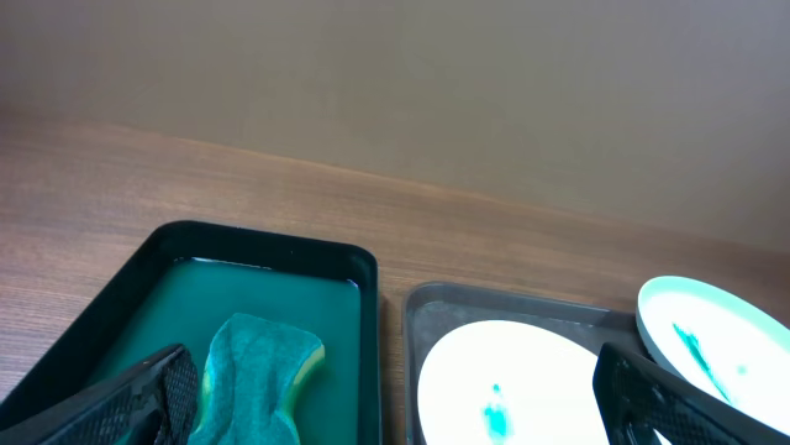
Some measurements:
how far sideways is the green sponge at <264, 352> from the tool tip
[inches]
3.3 to the left
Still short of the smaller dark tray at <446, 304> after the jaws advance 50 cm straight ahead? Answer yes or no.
no
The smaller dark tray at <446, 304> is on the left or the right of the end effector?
right
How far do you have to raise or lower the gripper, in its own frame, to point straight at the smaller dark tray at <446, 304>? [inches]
6.5 down
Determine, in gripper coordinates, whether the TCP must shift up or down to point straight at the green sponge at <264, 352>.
down
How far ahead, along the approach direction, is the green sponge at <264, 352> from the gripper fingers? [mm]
120
